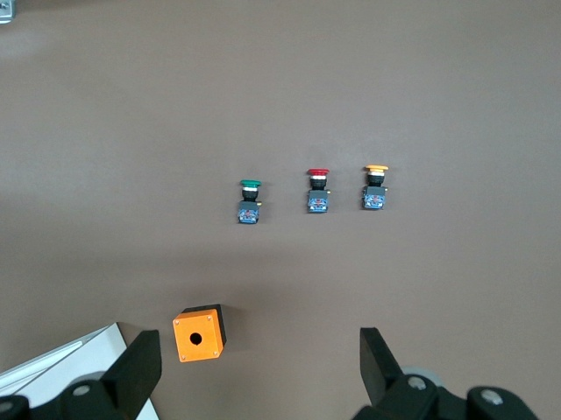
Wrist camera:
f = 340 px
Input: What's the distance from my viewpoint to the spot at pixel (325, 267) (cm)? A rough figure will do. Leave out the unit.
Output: 64
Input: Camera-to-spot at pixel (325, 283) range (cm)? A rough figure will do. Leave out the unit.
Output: 64
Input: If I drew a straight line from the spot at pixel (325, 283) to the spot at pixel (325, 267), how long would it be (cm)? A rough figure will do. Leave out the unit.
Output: 3
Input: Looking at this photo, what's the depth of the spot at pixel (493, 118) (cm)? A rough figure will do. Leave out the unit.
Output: 61
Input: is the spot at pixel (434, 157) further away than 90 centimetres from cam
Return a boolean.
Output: false
